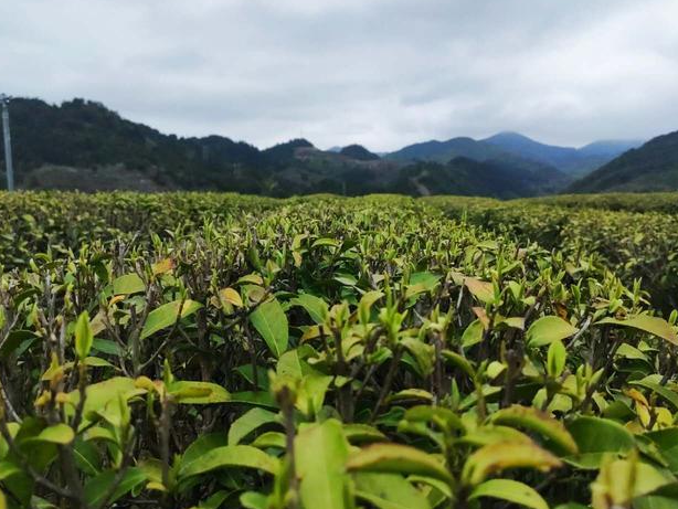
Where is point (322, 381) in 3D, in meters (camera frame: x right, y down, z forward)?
(-0.03, 0.26, 1.13)

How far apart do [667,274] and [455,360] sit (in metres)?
5.00

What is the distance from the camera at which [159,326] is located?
5.04 feet

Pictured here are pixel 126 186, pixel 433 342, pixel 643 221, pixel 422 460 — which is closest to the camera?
pixel 422 460

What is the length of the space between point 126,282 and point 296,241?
0.76 metres

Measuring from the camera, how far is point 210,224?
2.98m

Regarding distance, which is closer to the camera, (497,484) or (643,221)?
(497,484)

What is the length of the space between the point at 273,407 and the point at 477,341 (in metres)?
0.57

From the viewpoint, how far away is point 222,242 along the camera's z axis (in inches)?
97.3

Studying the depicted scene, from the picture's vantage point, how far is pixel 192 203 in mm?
8398

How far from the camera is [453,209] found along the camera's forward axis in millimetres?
12211

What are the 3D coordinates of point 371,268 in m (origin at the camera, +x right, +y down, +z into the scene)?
(0.13, 0.06, 2.30)

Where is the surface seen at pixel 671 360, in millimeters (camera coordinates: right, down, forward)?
(1030, 328, 1768)

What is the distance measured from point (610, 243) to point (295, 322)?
4976mm

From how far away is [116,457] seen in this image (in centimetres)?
119

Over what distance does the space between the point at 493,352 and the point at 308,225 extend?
5.94 ft

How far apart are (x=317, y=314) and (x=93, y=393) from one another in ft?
2.31

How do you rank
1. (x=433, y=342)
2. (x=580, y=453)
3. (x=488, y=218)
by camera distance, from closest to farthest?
(x=580, y=453), (x=433, y=342), (x=488, y=218)

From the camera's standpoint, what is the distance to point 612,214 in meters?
8.34

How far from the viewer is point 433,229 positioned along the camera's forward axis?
12.2 feet

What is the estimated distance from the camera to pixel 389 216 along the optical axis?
473 centimetres

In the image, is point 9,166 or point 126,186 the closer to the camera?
point 9,166
